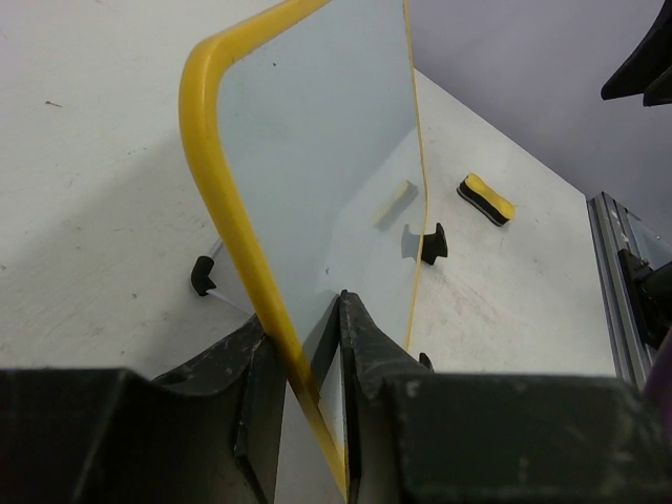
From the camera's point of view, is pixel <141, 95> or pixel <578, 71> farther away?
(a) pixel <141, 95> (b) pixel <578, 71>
b
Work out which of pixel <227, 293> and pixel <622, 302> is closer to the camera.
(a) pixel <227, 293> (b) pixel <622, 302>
a
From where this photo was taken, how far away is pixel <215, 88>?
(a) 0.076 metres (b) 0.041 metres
a
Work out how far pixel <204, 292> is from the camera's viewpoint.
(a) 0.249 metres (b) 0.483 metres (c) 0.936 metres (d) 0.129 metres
a
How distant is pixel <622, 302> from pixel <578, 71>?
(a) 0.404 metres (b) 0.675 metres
a
